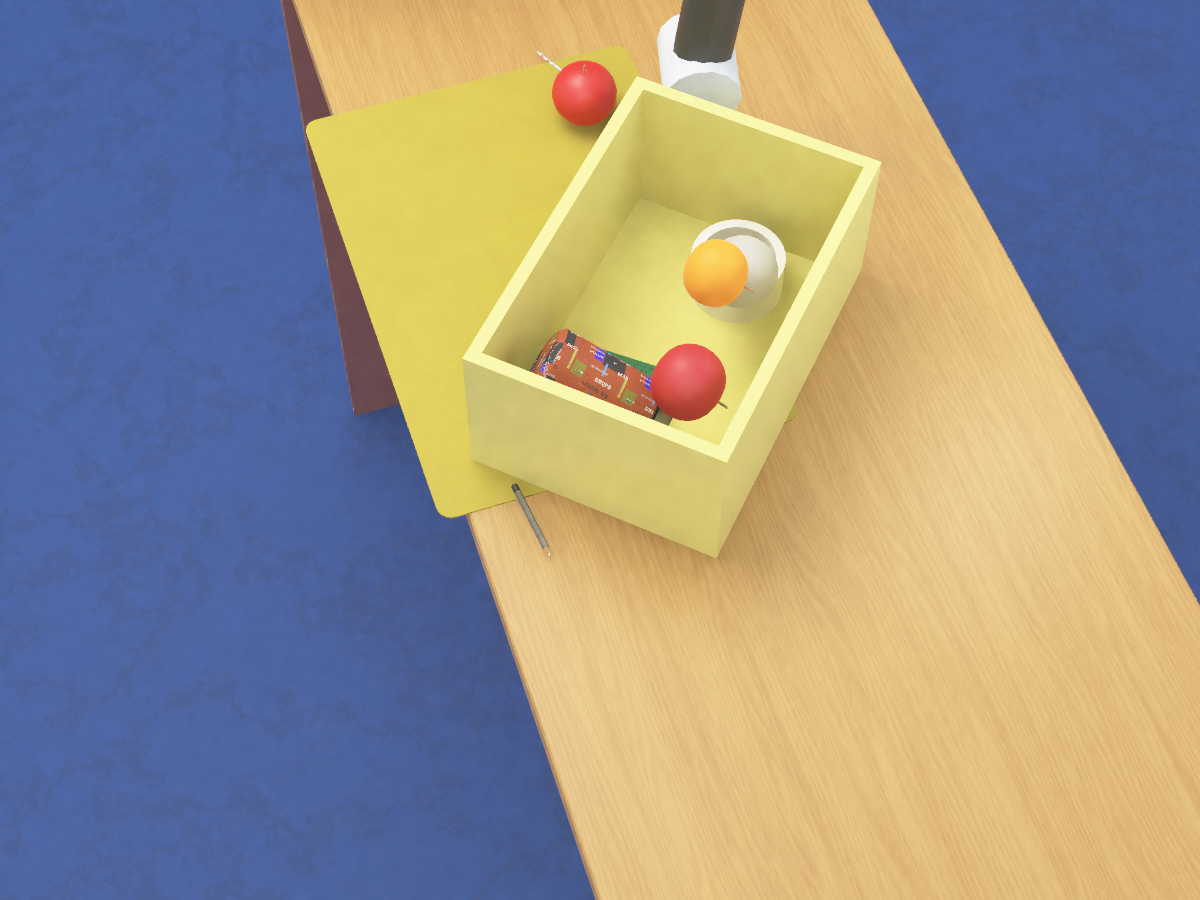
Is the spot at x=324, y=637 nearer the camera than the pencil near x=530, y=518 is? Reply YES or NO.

NO

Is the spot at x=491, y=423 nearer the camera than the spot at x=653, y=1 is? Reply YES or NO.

YES

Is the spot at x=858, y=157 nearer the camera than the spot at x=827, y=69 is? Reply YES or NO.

YES

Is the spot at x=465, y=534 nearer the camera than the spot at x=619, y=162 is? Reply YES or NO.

NO

